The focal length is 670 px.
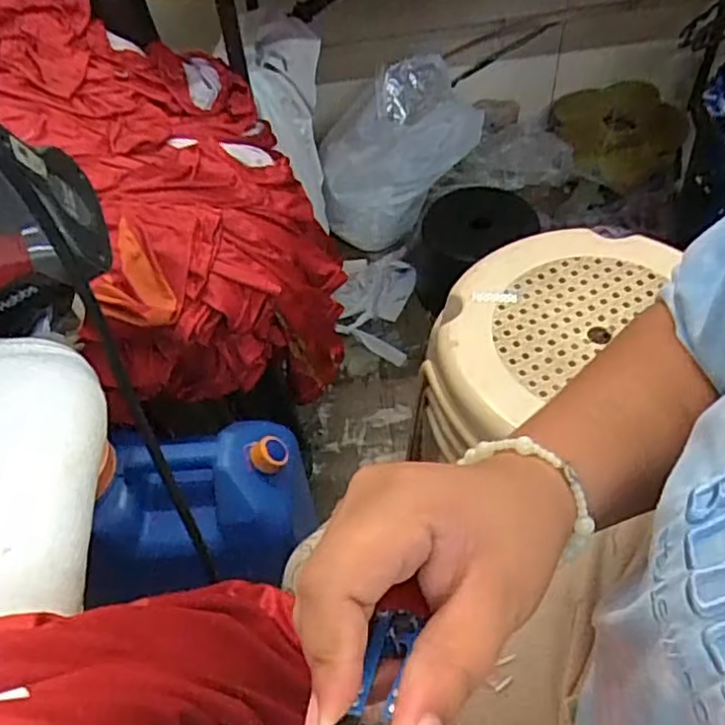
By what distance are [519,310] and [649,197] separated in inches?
38.67

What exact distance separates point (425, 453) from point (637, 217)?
922mm

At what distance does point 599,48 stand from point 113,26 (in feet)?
3.62

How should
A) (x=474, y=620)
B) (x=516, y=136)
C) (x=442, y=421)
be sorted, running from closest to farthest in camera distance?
(x=474, y=620)
(x=442, y=421)
(x=516, y=136)

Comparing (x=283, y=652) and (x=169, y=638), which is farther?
(x=283, y=652)

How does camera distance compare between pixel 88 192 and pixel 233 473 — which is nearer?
pixel 88 192

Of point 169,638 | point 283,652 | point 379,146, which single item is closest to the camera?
point 169,638

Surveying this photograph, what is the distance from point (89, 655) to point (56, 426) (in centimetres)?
14.3

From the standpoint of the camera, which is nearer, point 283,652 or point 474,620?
point 474,620

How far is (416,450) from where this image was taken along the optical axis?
2.895ft

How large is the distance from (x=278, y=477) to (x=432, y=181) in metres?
0.94

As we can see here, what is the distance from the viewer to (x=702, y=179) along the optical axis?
3.520 ft

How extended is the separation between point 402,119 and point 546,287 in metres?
0.82

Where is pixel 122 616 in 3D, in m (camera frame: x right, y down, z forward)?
(-0.110, 0.116, 0.308)

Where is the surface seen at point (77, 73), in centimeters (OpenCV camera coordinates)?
(-36.2, -36.7, 85.4)

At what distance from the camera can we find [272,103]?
1047 mm

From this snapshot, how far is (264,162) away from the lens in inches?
36.24

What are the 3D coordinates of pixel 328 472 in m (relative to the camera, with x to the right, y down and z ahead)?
(-0.059, 0.193, 1.175)

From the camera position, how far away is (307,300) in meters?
0.89

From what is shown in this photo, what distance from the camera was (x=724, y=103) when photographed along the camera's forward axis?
106.4 centimetres

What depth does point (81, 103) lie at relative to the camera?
0.85 metres

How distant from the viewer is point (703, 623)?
207 millimetres

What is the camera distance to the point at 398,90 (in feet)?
4.54
